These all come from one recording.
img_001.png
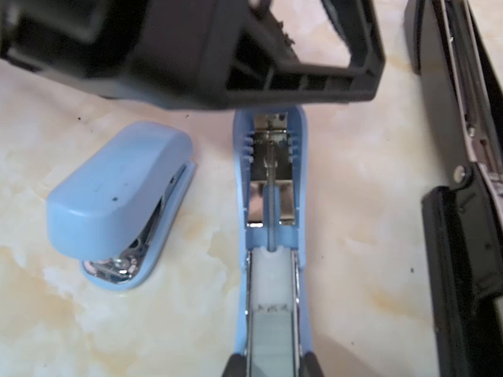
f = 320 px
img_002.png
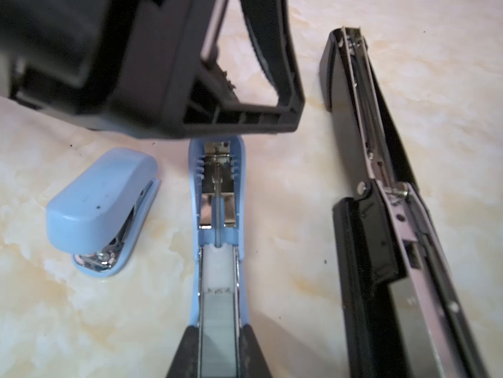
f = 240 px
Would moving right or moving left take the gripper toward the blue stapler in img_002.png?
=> left
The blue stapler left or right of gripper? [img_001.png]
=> left
